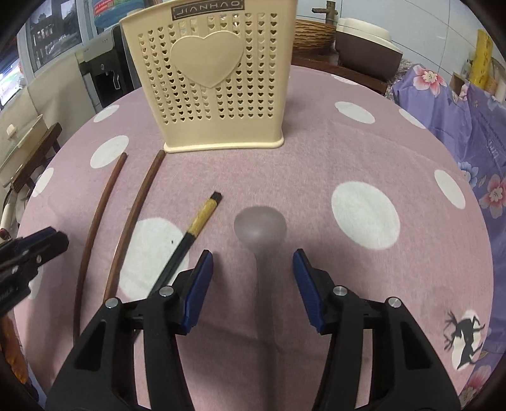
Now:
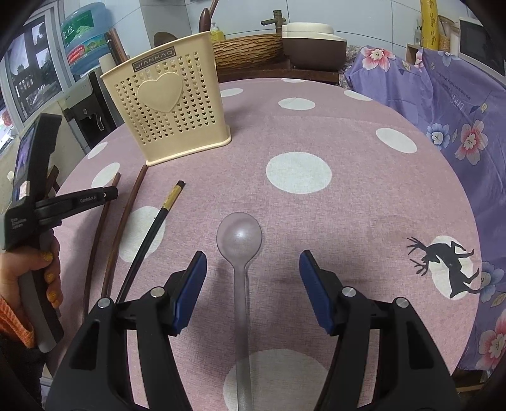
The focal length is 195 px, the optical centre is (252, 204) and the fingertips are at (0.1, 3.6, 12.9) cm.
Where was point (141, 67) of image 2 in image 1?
[185, 14]
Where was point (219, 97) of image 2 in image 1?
[286, 84]
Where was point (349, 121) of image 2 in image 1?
[410, 152]
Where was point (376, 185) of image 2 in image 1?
[434, 247]
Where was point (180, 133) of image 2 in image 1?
[220, 119]
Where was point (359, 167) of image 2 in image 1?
[422, 219]
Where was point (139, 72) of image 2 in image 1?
[179, 22]
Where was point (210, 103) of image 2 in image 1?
[273, 90]
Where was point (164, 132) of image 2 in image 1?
[197, 114]
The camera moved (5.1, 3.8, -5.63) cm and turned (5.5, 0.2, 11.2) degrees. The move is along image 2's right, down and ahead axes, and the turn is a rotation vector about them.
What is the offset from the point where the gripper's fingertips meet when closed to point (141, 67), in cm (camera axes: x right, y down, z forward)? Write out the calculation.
Same point in image 1: (185, 14)
Lens distortion: too large to triangulate
Estimated depth ~ 15.0 cm
Right of the camera ~ -12.4 cm
Down from the camera ~ -15.4 cm
From the fingertips = (right, down, depth) - fingertips = (-12.4, -15.4, 15.0) - (0.1, 3.6, 12.9) = (-12.5, -19.0, 2.1) cm
If I closed now, would that point be between the fingertips? no
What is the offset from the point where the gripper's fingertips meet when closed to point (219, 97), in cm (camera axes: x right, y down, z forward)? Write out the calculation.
Same point in image 1: (286, 84)
Lens distortion: too large to triangulate
Estimated depth ~ 21.1 cm
Right of the camera ~ -4.1 cm
Down from the camera ~ -13.2 cm
From the fingertips = (right, down, depth) - fingertips = (-4.1, -13.2, 21.1) - (0.1, 3.6, 12.9) = (-4.2, -16.8, 8.2) cm
If I closed now, would that point be between the fingertips? no
